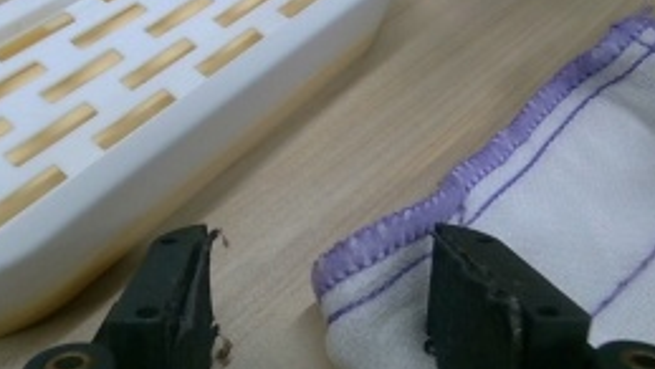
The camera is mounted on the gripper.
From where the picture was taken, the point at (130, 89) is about 12.7 cm away.
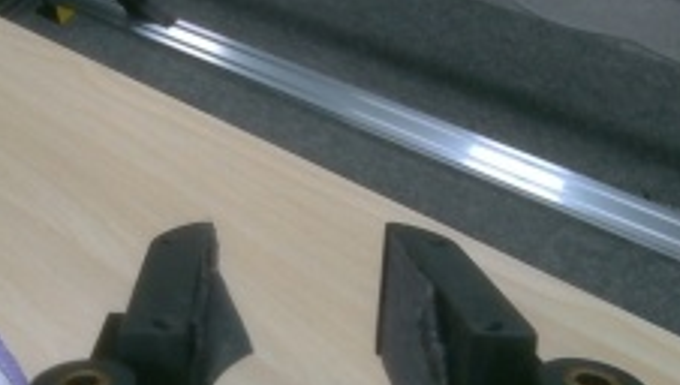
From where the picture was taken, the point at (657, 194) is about 118.9 cm away.
